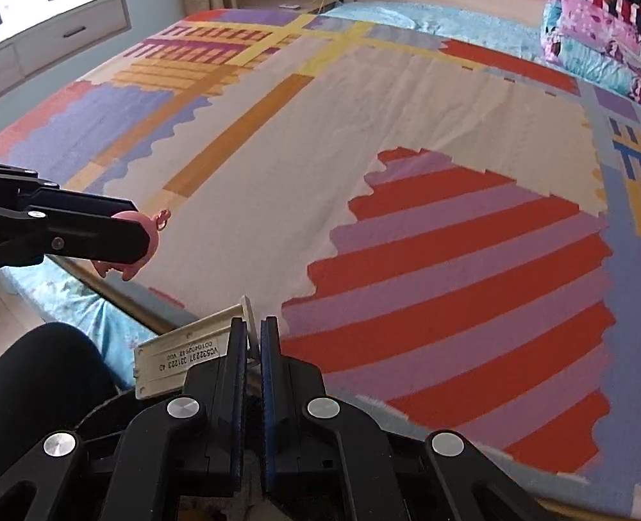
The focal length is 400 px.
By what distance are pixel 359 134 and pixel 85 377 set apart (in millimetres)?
397

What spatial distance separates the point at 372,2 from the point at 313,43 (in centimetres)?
162.4

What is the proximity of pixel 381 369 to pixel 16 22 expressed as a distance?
1.995 m

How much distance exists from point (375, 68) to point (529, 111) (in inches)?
6.44

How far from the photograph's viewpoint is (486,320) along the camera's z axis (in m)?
0.190

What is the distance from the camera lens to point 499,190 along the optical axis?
25.3cm

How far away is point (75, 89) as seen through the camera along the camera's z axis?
38.0 centimetres

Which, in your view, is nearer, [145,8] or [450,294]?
[450,294]

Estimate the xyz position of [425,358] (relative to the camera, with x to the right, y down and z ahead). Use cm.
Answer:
(5.1, 4.6, 17.8)

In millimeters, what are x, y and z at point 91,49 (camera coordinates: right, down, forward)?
(-923, -884, 1259)

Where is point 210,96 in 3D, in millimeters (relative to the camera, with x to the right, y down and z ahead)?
(-101, -156, 340)

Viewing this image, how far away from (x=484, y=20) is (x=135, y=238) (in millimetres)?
1924

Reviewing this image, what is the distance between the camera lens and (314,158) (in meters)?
0.273

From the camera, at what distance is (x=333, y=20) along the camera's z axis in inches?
18.98

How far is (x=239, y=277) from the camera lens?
8.14 inches

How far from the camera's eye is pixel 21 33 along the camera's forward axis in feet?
3.096

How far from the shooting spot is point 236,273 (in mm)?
208

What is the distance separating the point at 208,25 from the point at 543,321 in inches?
22.00

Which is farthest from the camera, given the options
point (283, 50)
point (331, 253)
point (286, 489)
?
point (283, 50)

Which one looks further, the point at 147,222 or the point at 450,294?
the point at 450,294

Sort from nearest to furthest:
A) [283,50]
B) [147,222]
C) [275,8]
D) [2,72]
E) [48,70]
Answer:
[147,222] < [283,50] < [2,72] < [48,70] < [275,8]

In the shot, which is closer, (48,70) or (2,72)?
(2,72)

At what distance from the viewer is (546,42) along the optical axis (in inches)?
50.43
